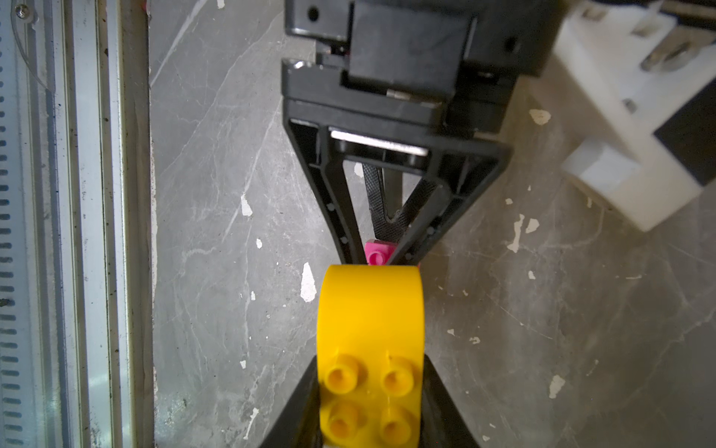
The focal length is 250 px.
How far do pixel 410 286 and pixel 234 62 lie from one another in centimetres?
19.7

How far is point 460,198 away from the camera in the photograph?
8.6 cm

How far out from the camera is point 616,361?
16.7cm

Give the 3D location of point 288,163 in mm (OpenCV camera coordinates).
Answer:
(-54, -41, 180)

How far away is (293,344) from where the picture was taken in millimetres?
190

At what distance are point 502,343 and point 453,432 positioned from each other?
0.137 metres

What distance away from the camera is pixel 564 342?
170 millimetres

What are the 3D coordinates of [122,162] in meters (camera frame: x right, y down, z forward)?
(-0.188, -0.045, 0.195)

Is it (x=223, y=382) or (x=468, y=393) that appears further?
(x=223, y=382)

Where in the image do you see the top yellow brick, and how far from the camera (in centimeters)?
(370,310), 7.6 centimeters

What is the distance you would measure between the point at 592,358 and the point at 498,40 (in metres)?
0.204

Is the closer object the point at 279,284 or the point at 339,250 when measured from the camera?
the point at 339,250

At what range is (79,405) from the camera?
0.208 m

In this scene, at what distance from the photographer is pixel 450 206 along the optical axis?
0.092m

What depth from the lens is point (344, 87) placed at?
7.1cm

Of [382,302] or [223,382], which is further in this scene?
[223,382]

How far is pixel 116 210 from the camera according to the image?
19.7 centimetres

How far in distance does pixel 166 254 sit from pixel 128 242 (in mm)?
32
